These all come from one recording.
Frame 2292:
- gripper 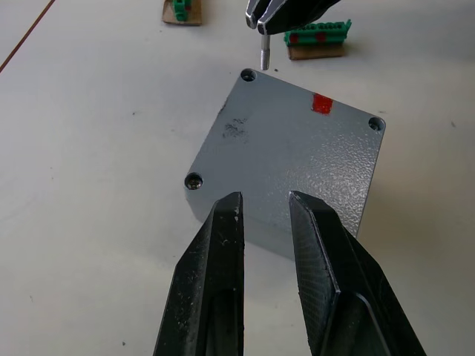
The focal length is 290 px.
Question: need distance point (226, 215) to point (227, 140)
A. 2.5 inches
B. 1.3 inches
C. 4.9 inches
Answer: A

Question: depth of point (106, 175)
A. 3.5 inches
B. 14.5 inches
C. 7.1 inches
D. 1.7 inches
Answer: C

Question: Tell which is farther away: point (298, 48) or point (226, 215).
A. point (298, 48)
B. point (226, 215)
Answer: A

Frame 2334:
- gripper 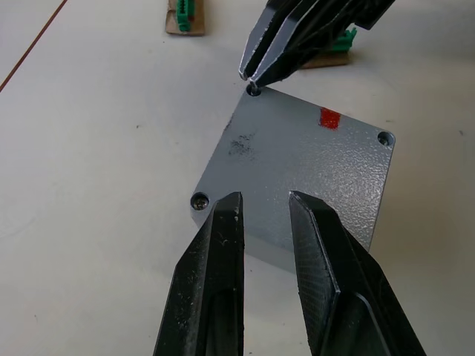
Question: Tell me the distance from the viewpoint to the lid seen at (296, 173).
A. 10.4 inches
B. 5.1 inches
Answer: B

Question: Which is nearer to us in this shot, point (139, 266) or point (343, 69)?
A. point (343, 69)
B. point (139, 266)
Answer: B

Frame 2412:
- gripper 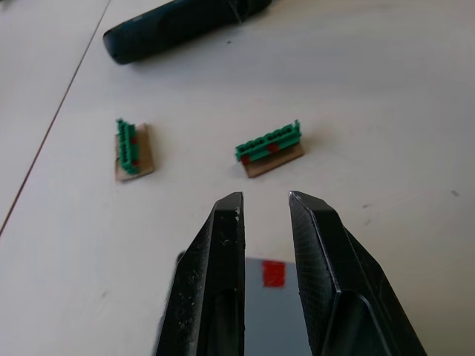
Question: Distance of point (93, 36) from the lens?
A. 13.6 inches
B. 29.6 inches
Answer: A

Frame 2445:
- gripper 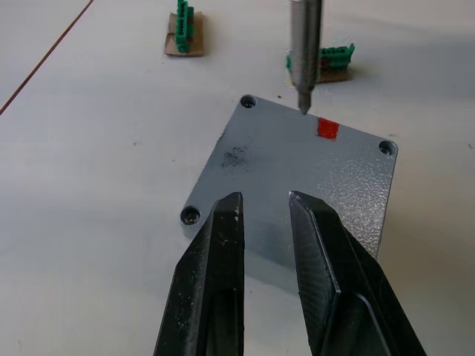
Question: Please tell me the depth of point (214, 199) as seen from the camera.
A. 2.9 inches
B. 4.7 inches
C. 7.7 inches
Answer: B

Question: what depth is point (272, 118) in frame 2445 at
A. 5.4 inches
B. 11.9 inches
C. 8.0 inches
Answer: A

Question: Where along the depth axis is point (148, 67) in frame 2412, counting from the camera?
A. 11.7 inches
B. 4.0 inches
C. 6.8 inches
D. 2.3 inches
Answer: A

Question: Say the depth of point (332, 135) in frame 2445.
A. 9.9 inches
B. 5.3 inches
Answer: B

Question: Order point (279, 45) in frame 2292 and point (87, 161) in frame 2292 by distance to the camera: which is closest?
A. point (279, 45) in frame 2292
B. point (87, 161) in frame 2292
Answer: B

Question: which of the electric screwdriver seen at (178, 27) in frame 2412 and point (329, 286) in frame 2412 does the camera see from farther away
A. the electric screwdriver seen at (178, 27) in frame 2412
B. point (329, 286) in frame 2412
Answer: A

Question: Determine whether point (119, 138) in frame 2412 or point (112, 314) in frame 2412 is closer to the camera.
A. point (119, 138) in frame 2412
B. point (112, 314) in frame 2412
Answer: B

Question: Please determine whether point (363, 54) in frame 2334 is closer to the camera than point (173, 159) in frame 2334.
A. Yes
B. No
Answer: B

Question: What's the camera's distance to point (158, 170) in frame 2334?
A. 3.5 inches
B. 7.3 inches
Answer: B

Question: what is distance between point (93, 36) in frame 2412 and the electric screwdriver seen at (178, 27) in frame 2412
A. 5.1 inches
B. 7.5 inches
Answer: A

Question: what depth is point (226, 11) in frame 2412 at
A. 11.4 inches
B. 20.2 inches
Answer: A

